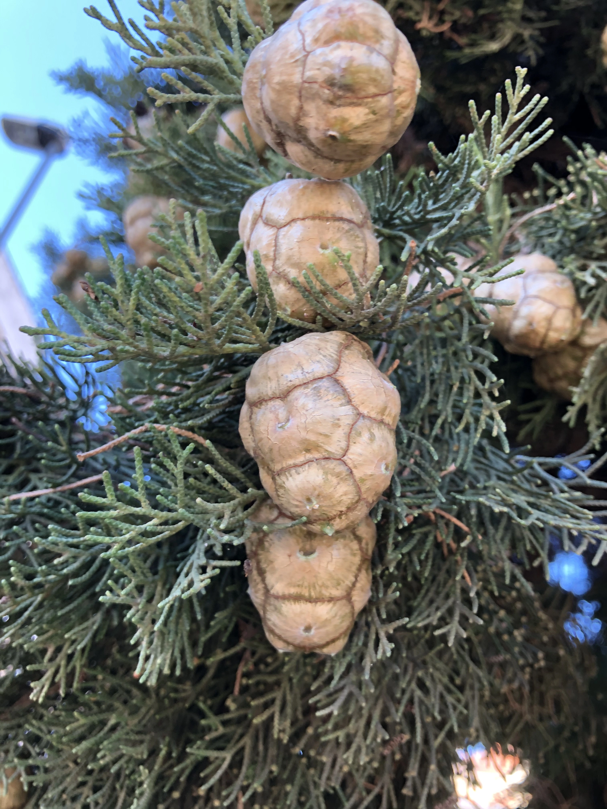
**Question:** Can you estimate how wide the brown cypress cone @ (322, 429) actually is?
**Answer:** 26 mm

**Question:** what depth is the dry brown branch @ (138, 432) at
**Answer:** 136 mm

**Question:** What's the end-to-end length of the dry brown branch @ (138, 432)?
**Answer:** 25 mm

